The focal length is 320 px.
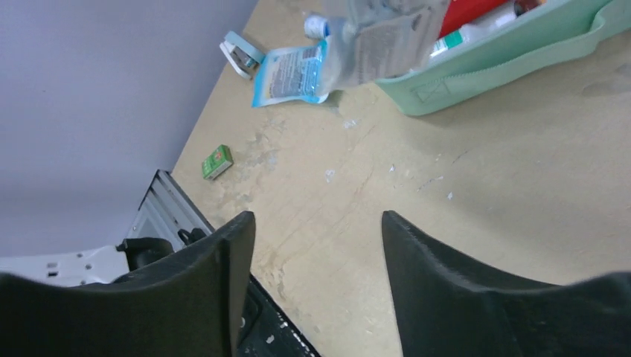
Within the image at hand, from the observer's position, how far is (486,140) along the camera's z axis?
316 millimetres

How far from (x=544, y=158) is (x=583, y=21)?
108 mm

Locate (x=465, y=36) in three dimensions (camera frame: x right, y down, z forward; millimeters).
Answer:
(131, -135, 293)

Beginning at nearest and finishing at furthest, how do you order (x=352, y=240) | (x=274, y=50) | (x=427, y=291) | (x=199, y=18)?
(x=427, y=291) < (x=352, y=240) < (x=274, y=50) < (x=199, y=18)

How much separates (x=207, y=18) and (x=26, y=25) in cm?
25.3

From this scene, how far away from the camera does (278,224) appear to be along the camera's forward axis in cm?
44.9

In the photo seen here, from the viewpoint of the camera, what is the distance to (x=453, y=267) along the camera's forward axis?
82 mm

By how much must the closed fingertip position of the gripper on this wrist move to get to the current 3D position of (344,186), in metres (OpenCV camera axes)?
(0.030, -0.012, 0.249)

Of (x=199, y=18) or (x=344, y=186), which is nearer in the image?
(x=344, y=186)

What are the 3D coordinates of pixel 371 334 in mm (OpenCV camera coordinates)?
(53, 160, 343)

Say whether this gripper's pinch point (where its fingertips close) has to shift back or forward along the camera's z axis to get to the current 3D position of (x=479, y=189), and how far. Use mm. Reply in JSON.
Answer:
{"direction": "forward", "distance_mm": 161}

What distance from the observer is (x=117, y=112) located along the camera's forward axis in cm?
55.1

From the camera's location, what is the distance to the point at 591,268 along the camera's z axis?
0.825ft

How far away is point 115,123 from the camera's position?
1.831 feet

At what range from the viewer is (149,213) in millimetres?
644

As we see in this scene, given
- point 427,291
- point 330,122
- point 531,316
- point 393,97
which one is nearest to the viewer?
point 531,316

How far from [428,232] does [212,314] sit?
0.274 metres

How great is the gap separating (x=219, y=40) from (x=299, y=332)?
1.719ft

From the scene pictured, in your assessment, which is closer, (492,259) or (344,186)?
(492,259)

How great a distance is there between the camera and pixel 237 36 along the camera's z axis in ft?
1.802

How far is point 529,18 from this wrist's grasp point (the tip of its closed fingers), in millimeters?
226

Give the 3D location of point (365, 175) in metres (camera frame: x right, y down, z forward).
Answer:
(0.053, -0.010, 0.386)

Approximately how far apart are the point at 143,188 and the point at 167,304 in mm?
673

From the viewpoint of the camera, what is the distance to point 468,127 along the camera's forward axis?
1.074ft

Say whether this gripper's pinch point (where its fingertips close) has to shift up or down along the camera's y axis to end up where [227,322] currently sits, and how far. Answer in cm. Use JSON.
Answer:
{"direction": "down", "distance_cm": 3.2}

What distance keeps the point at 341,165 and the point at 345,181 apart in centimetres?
2.2

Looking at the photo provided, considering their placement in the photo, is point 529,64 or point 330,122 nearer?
point 529,64
